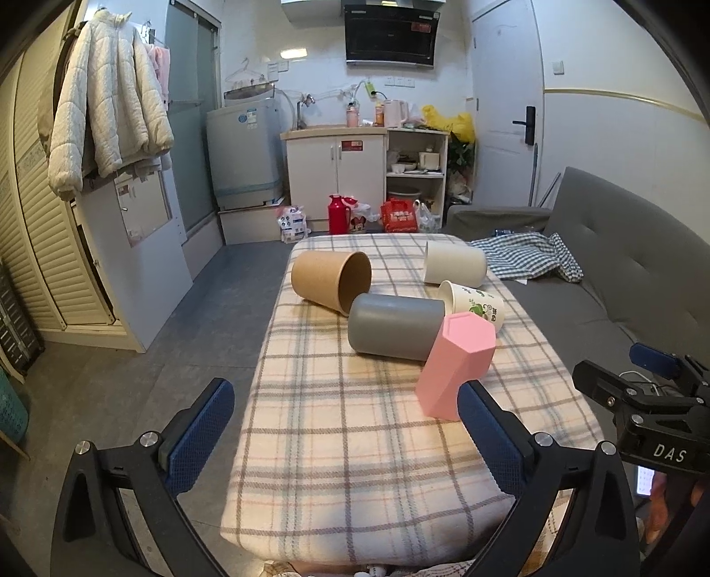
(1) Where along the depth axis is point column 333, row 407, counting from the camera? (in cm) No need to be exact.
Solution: ~26 cm
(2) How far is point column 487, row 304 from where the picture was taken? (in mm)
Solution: ~307 mm
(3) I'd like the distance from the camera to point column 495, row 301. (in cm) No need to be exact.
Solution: ~31 cm
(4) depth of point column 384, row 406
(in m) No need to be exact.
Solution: ~0.26 m
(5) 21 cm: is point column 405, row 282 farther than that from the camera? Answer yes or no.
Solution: yes
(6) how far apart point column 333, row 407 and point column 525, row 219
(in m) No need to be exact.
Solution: ~1.27 m
